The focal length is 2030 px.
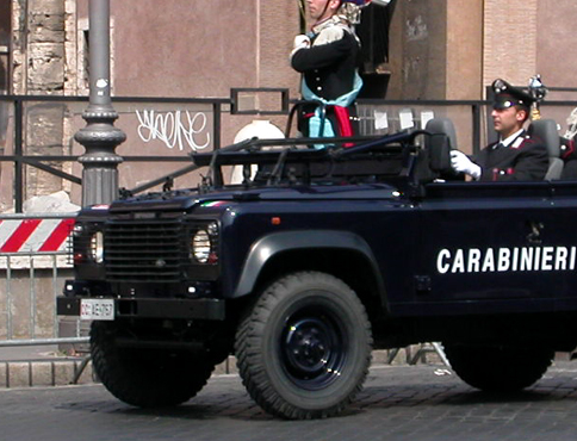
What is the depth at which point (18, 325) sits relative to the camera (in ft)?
51.3

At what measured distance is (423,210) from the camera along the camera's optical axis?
11883mm

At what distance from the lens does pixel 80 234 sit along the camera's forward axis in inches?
492

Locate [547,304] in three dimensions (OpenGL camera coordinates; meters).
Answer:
(1.57, -0.51, -12.26)

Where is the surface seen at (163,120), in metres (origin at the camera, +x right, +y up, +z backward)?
(-1.35, 1.08, -21.94)

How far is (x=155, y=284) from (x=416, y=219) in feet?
5.15

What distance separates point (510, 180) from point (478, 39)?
17.5 meters

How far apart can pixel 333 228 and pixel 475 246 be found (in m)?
0.97

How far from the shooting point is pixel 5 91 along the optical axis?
38728mm

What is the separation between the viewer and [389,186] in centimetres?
1196

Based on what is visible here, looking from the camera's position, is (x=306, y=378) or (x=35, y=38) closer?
(x=306, y=378)

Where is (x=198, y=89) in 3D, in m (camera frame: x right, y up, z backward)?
(-1.25, 1.81, -28.19)

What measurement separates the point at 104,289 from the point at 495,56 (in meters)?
17.9

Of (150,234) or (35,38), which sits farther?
(35,38)

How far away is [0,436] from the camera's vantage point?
11515mm

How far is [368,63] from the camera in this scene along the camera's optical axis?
32.1 meters

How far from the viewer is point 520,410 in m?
12.5

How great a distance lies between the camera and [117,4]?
1172 inches

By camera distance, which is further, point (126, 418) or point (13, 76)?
point (13, 76)

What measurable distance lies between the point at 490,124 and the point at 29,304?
8.06 m

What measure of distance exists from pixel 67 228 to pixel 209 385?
7.07 feet
